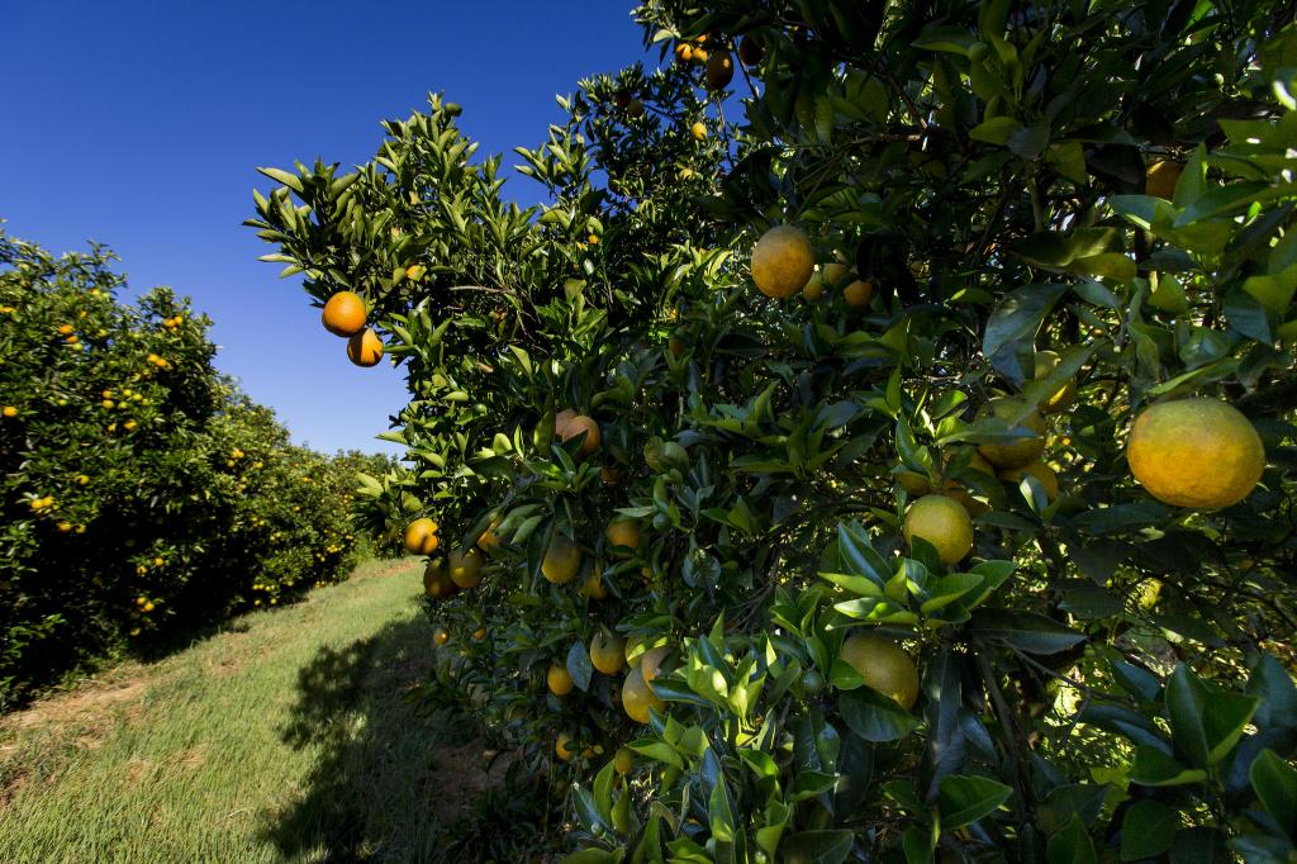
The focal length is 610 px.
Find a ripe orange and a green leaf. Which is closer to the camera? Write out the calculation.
Ripe orange: at (1196, 452), depth ~ 34.7 cm
Green leaf: at (1024, 631), depth ~ 41.5 cm
Compare the depths: 34.7 < 41.5
Closer: ripe orange
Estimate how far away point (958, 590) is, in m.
0.37
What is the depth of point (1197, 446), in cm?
34.7
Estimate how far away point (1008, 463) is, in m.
0.49
